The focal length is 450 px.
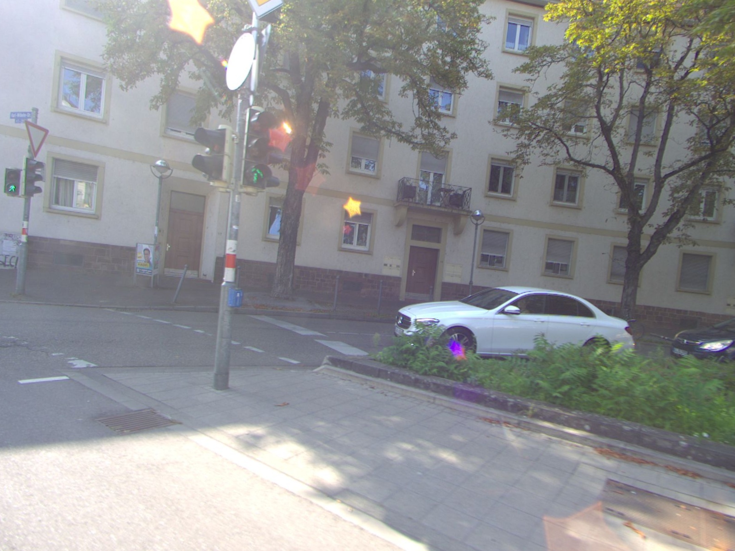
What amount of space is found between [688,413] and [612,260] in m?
17.3

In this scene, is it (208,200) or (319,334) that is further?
(208,200)

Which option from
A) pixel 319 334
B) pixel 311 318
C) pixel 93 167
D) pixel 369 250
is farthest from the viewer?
pixel 369 250

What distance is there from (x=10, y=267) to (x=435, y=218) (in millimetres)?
14742

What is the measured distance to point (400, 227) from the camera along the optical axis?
1918 centimetres

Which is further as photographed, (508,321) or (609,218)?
(609,218)

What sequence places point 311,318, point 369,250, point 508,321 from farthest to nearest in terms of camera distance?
point 369,250
point 311,318
point 508,321

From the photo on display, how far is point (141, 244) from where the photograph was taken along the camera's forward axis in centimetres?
1587

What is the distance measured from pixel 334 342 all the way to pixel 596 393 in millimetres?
4777

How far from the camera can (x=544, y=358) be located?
5334 millimetres

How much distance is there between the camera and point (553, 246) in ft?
66.0

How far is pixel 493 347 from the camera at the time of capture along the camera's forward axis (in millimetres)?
8140

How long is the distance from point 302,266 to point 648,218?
13.1 metres

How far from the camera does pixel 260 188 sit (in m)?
5.06

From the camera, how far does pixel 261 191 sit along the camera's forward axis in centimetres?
531

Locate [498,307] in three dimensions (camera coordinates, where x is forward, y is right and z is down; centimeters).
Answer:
(825, 241, 57)

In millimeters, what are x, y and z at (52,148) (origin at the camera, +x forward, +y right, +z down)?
(14569, -9754, -3766)

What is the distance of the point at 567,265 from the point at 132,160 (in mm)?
17745

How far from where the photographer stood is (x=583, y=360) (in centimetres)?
547

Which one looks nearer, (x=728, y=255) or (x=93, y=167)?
(x=93, y=167)

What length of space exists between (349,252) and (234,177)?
13564 mm

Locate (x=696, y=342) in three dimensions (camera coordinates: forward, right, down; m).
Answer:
(9.67, 7.25, 1.43)

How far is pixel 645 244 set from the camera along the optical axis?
19.8m
